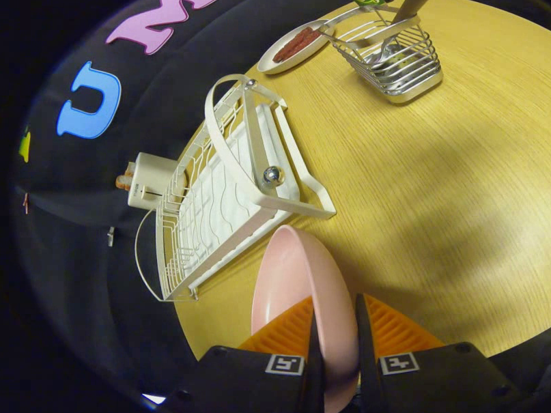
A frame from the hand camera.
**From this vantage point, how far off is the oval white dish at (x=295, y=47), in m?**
The camera is 0.347 m from the oval white dish at (x=295, y=47).

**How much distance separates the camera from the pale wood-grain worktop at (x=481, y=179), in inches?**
The depth is 4.2 in.

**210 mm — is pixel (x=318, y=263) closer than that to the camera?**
Yes.

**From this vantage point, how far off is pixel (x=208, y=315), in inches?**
Maybe 15.7 in.

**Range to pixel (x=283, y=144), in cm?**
Close to 28.1 cm.

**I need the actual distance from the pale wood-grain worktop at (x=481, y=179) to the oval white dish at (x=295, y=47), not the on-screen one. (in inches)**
It's about 17.4 in.

